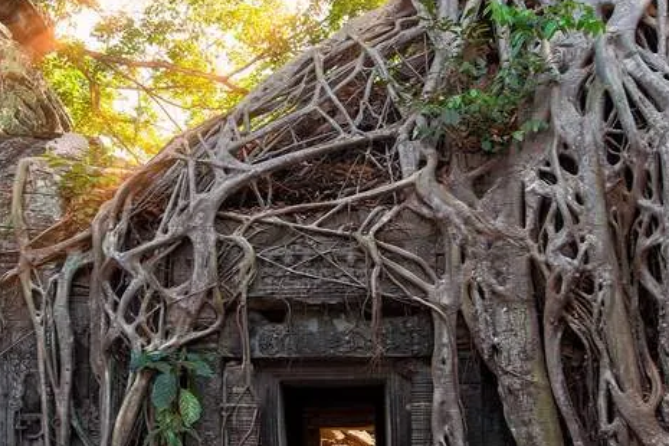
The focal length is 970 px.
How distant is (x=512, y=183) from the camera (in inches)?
201

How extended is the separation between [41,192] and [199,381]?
5.28ft

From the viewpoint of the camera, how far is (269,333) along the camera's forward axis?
17.5 ft

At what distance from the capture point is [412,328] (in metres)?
5.25

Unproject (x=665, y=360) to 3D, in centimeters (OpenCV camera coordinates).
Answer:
(144, 60, 428)

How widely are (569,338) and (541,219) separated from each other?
2.02 ft

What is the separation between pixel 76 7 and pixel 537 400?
28.5ft

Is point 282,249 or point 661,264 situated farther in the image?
point 282,249

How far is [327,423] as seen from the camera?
22.9ft

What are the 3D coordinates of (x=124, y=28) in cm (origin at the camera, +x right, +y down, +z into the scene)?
(-245, -228, 1122)

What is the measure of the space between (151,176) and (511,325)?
2.39 metres

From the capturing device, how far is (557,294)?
15.2 ft

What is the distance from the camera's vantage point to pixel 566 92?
505 centimetres

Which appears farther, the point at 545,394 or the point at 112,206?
the point at 112,206

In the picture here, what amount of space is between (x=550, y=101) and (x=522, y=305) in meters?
1.11

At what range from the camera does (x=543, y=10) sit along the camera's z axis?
5020mm

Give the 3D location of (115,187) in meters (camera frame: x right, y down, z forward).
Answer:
(-1.35, -0.22, 5.97)

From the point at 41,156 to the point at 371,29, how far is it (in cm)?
229

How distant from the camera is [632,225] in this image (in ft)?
15.4

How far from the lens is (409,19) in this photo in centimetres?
631
